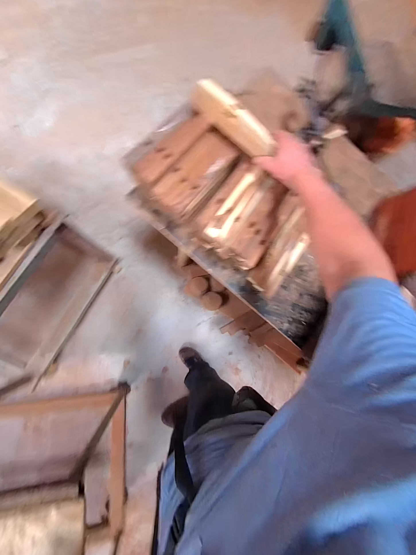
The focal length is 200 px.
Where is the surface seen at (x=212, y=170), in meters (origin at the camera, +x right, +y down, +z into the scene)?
(0.010, -0.263, 0.483)

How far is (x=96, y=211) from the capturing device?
125.6 centimetres

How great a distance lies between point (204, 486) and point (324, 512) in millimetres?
214

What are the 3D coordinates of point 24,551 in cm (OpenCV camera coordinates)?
(-39.3, 58.9, 42.3)

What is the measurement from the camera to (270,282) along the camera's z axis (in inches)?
23.96

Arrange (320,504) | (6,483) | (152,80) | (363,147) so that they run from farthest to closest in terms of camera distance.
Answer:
(152,80) > (363,147) > (6,483) > (320,504)

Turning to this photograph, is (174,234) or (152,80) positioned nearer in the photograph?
(174,234)

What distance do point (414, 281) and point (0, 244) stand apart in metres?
0.990

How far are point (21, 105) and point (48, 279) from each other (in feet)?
4.121

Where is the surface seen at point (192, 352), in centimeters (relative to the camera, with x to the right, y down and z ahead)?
(-9.2, 45.6, 120.6)

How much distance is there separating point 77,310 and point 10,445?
2.789ft

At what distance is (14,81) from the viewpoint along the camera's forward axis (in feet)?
4.467

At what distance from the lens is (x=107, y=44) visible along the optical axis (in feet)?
4.477

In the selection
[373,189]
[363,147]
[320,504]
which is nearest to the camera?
[320,504]

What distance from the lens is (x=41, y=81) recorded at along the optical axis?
1.385 meters

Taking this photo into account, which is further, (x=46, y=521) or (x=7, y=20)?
(x=7, y=20)

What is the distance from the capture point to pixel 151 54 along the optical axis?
1491 millimetres

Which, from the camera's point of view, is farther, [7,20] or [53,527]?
[7,20]

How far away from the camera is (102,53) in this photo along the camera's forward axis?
4.373 ft

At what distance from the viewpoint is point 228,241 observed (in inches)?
18.62

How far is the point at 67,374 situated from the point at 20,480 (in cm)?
48.7

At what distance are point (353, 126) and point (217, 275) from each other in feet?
3.768

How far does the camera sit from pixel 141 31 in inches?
58.62
